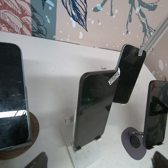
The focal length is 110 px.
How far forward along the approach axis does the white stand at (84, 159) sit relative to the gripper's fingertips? 9.3 centimeters or so.
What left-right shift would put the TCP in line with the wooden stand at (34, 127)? Close to 13.6 centimeters to the left.
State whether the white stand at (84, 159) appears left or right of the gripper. For the white stand at (84, 159), it's left.
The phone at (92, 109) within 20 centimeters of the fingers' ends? Yes.
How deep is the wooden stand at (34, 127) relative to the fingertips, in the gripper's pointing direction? 11.9 centimeters ahead.
